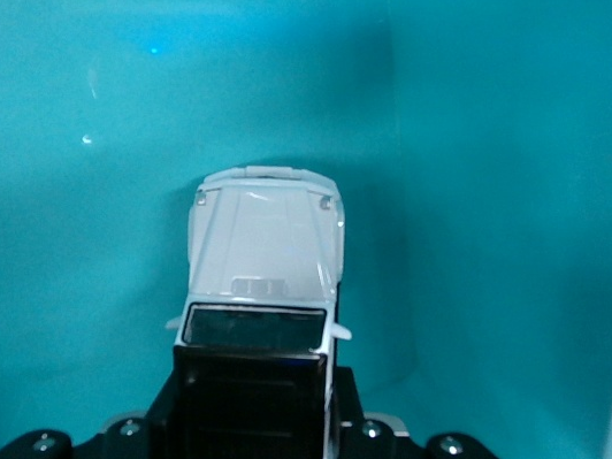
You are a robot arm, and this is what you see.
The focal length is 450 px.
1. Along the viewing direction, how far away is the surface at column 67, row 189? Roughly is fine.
about 15cm
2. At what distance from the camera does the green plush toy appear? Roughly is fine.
not in the image
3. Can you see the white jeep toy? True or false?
true
